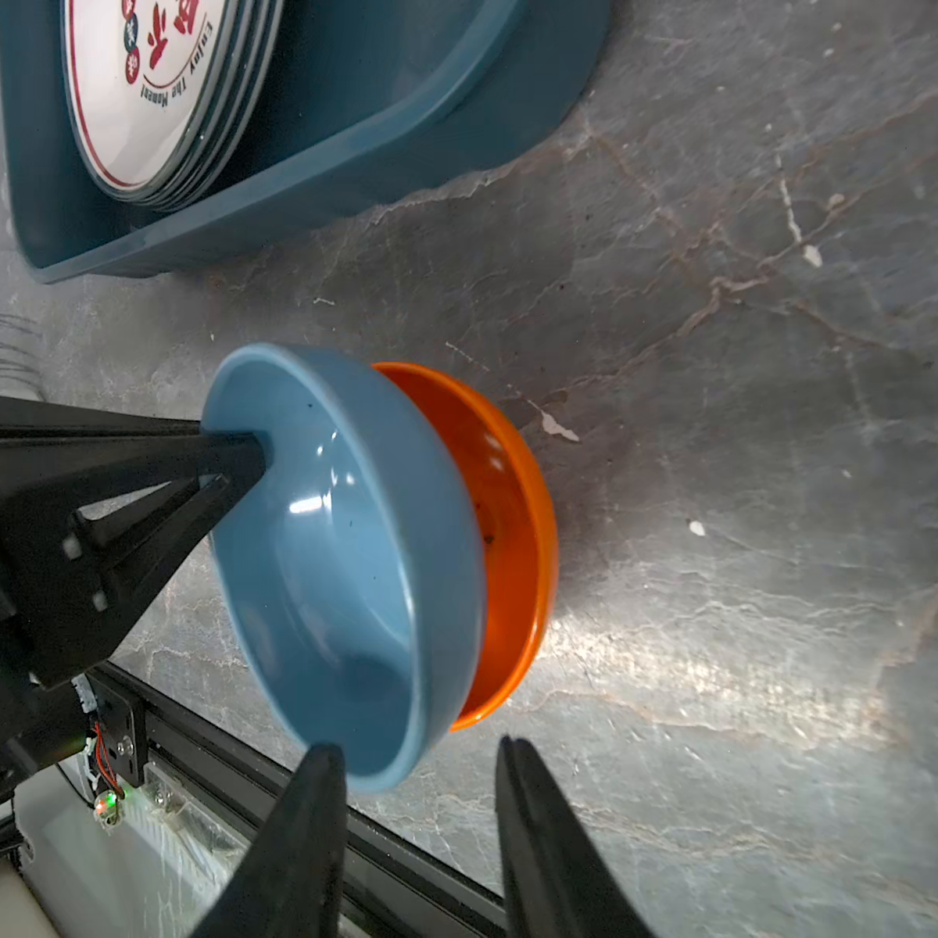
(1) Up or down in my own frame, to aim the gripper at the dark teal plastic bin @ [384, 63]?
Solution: Up.
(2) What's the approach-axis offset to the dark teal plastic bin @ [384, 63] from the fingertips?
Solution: Approx. 20.6 centimeters.
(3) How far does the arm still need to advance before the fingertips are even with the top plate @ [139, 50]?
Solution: Approx. 29.9 centimeters.
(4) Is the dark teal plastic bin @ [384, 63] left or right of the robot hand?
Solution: Left.
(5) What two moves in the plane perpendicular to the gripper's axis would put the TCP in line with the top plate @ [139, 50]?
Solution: Left by 15.0 centimeters, up by 14.9 centimeters.
